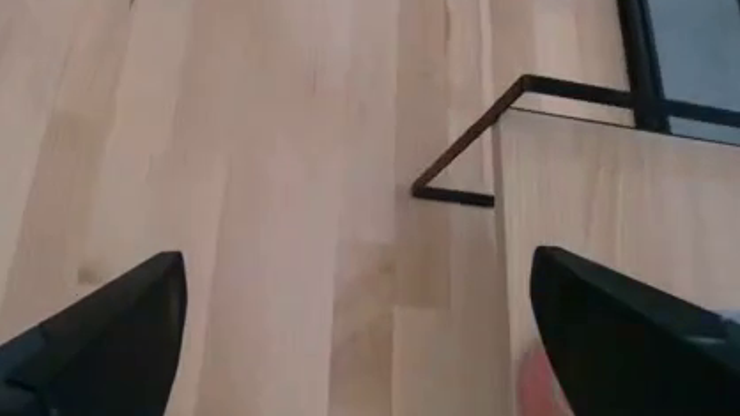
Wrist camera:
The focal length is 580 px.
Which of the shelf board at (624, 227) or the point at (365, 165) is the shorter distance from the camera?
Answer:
the shelf board at (624, 227)
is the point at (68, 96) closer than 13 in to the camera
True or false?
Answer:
false
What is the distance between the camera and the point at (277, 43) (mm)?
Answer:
~497 mm
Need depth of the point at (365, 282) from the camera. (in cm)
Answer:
~45.2 cm
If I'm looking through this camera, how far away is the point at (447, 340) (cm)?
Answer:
~45.7 cm
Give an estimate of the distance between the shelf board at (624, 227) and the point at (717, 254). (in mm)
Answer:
~63 mm
